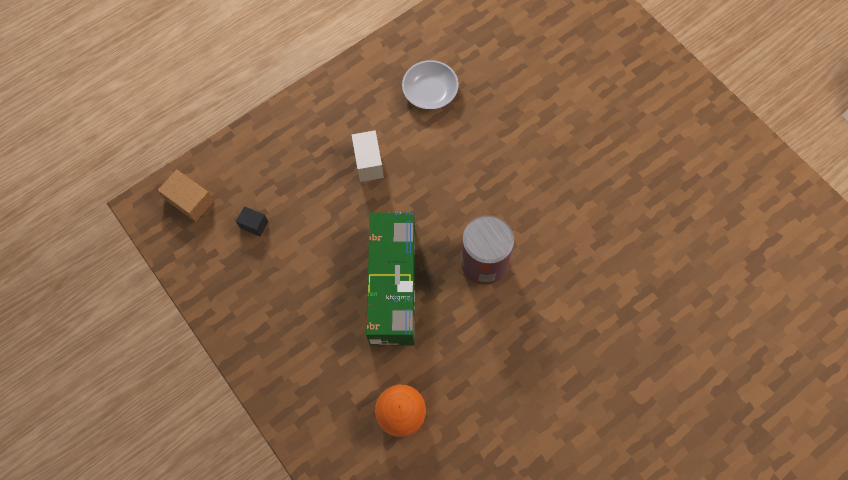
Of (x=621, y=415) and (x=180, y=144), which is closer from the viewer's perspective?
(x=621, y=415)

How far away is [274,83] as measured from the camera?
2.33 metres

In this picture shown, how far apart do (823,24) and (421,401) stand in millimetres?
1975

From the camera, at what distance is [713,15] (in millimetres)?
2393

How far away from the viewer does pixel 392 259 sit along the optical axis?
45.53 inches

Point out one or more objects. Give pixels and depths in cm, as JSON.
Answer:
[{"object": "box", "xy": [186, 195], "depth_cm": 123.4}]

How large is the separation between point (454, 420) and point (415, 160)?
0.43 meters

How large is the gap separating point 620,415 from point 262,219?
2.032ft

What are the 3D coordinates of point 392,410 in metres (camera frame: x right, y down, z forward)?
(-0.044, 0.236, 1.081)

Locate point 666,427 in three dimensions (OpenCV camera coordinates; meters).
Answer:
(0.352, 0.272, 1.130)

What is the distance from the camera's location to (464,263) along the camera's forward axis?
1.18m

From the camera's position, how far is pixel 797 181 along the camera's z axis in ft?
4.15

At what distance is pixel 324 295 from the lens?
1209 mm

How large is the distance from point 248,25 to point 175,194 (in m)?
1.32

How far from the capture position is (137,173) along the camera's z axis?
2236 millimetres

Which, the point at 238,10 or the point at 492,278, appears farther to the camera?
the point at 238,10

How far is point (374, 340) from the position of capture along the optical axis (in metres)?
1.15
